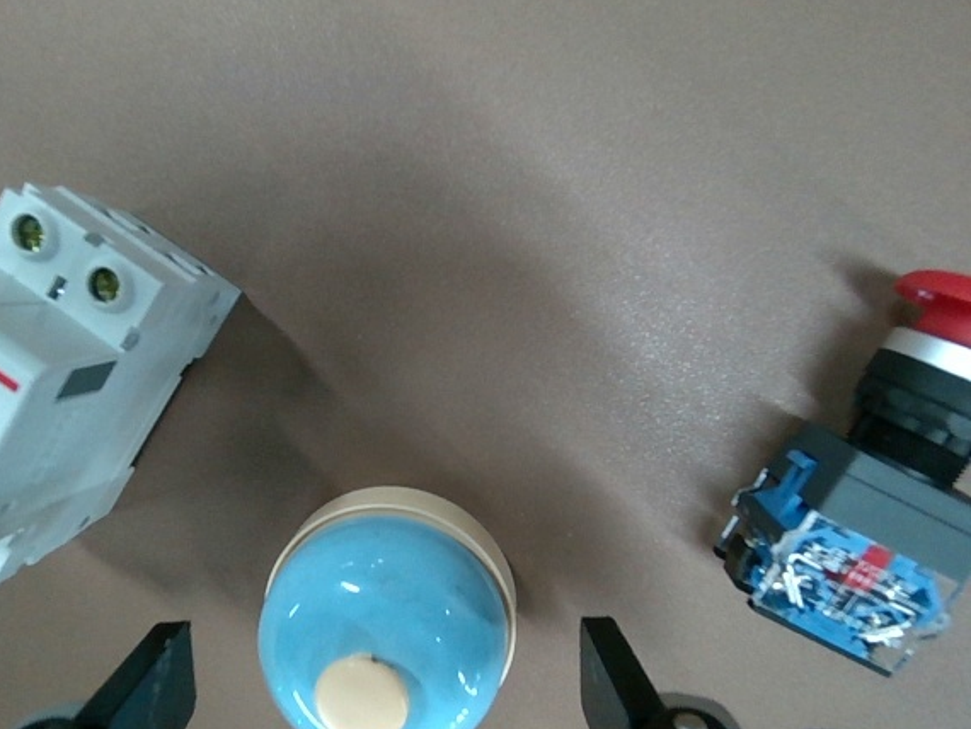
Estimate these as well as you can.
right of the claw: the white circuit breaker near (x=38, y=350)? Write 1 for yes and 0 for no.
0
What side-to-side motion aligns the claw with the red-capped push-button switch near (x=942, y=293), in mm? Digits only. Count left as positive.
-109
